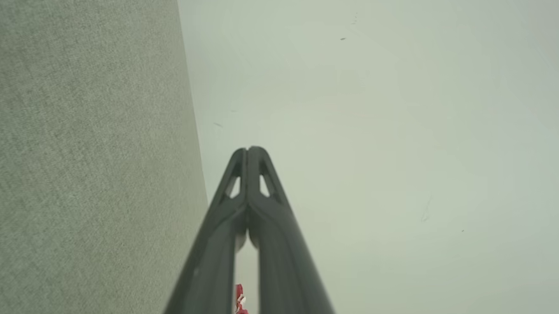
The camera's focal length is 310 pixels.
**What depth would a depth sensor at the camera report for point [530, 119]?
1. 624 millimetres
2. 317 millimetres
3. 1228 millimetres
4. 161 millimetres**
1.

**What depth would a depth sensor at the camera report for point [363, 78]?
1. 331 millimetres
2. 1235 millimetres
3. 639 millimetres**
3.

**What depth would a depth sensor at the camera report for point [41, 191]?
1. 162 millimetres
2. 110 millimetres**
1.

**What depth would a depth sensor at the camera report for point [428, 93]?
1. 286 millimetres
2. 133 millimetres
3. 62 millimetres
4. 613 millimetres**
4.

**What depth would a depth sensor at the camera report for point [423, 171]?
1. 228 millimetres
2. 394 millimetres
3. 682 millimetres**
3.

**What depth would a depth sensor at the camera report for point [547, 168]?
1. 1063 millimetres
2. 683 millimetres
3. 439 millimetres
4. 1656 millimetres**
2.

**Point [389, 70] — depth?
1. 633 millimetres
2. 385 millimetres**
1.

